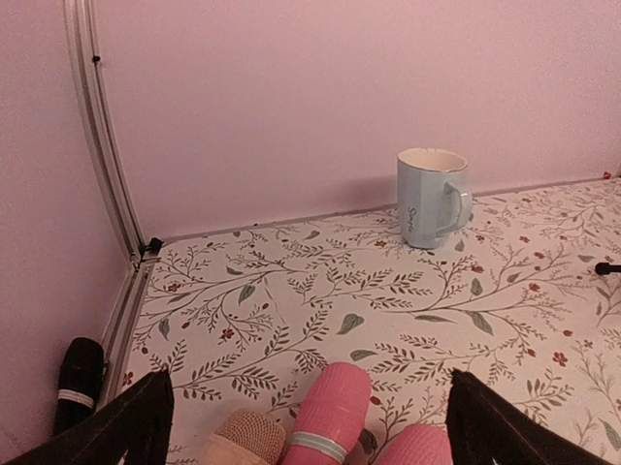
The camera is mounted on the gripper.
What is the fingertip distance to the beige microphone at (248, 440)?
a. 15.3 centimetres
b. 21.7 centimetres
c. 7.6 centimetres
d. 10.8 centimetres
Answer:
d.
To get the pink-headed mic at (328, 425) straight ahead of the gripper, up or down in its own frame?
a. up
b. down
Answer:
b.
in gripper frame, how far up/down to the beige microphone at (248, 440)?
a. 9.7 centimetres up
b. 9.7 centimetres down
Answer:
b.
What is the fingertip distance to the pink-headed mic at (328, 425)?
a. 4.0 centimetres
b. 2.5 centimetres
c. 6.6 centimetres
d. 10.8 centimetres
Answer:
d.
